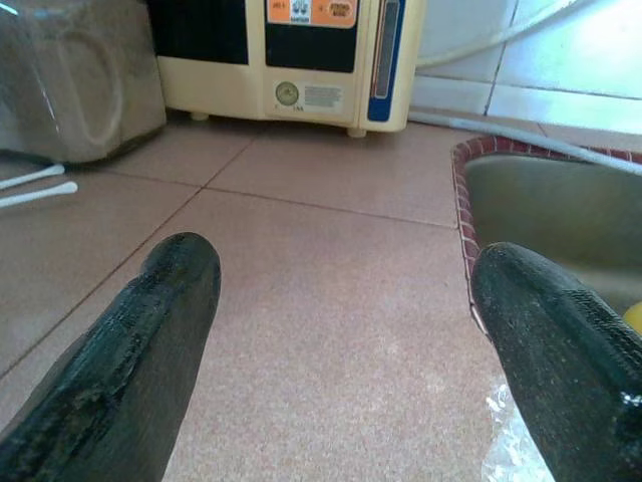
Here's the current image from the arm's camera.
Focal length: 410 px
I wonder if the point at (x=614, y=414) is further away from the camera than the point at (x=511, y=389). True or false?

False

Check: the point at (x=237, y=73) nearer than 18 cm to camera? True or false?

False

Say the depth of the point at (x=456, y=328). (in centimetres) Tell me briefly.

About 19.1 cm.

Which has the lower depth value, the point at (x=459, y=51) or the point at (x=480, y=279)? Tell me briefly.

the point at (x=480, y=279)

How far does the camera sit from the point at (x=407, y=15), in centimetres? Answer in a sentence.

The depth is 29.3 cm.

